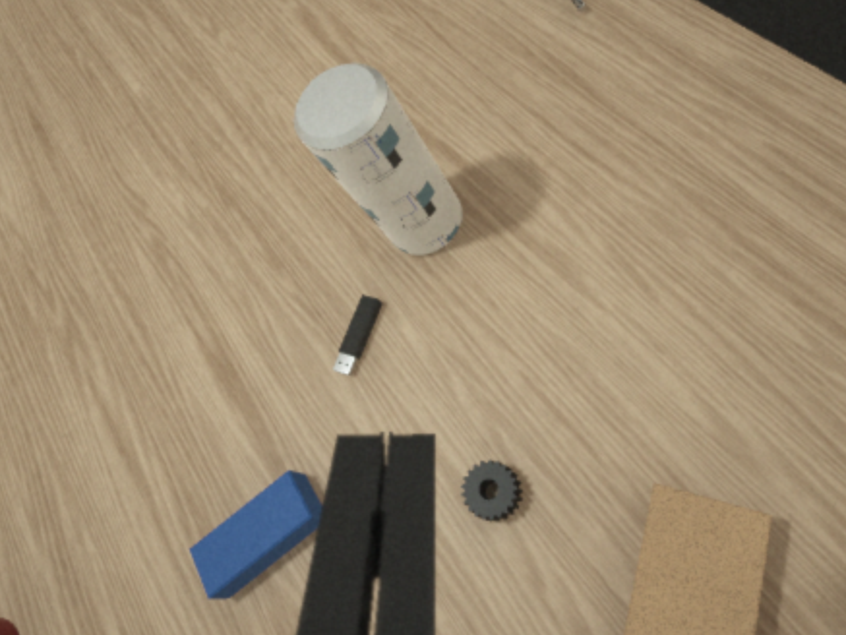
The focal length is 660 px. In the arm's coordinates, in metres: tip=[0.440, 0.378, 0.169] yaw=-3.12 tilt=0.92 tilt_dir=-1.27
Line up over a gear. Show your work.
Gear: pixel (483, 481)
Going straight down, the gripper lands at: (568, 529)
Offset right in the picture ≈ -0.041 m
Offset up in the picture ≈ 0.025 m
Picture right, in the arm's axes = (cos(yaw), sin(yaw)) = (cos(-3.12), sin(-3.12)) = (-1.000, -0.022)
Picture up, in the arm's axes = (-sin(yaw), cos(yaw)) = (0.022, -1.000)
Move = offset right × picture right + offset up × picture up = -0.041 × (-1.000, -0.022) + 0.025 × (0.022, -1.000) = (0.042, -0.024) m
New position = tip + move = (0.440, 0.378) + (0.042, -0.024) = (0.482, 0.354) m
Distance to move = √(0.042² + (-0.024)²) = 0.048 m
Lined up to begin with (within 0.02 m)? 0.048 ≥ 0.02, so no
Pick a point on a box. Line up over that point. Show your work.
Box: pixel (695, 604)
Going straight down, the gripper lands at: (568, 529)
Offset right in the picture ≈ 0.059 m
Offset up in the picture ≈ -0.034 m
Picture right, in the arm's axes = (cos(yaw), sin(yaw)) = (cos(-3.12), sin(-3.12)) = (-1.000, -0.022)
Picture up, in the arm's axes = (-sin(yaw), cos(yaw)) = (0.022, -1.000)
Move = offset right × picture right + offset up × picture up = 0.059 × (-1.000, -0.022) + (-0.034) × (0.022, -1.000) = (-0.060, 0.033) m
New position = tip + move = (0.440, 0.378) + (-0.060, 0.033) = (0.380, 0.411) m
Distance to move = √((-0.060)² + 0.033²) = 0.068 m
Lined up to begin with (within 0.02 m)? 0.068 ≥ 0.02, so no
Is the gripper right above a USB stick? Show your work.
USB stick: pixel (357, 333)
Going straight down, the gripper lands at: (568, 529)
Offset right in the picture ≈ -0.123 m
Offset up in the picture ≈ 0.120 m
Picture right, in the arm's axes = (cos(yaw), sin(yaw)) = (cos(-3.12), sin(-3.12)) = (-1.000, -0.022)
Picture up, in the arm's axes = (-sin(yaw), cos(yaw)) = (0.022, -1.000)
Move = offset right × picture right + offset up × picture up = -0.123 × (-1.000, -0.022) + 0.120 × (0.022, -1.000) = (0.126, -0.117) m
New position = tip + move = (0.440, 0.378) + (0.126, -0.117) = (0.566, 0.261) m
Distance to move = √(0.126² + (-0.117)²) = 0.172 m
Lined up (within 0.02 m)? 0.172 ≥ 0.02, so no
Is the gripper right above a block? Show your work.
Block: pixel (256, 535)
Going straight down, the gripper lands at: (568, 529)
Offset right in the picture ≈ -0.174 m
Offset up in the picture ≈ 0.000 m
Picture right, in the arm's axes = (cos(yaw), sin(yaw)) = (cos(-3.12), sin(-3.12)) = (-1.000, -0.022)
Picture up, in the arm's axes = (-sin(yaw), cos(yaw)) = (0.022, -1.000)
Move = offset right × picture right + offset up × picture up = -0.174 × (-1.000, -0.022) + 0.000 × (0.022, -1.000) = (0.174, 0.004) m
New position = tip + move = (0.440, 0.378) + (0.174, 0.004) = (0.614, 0.382) m
Distance to move = √(0.174² + 0.004²) = 0.174 m
Lined up (within 0.02 m)? 0.174 ≥ 0.02, so no
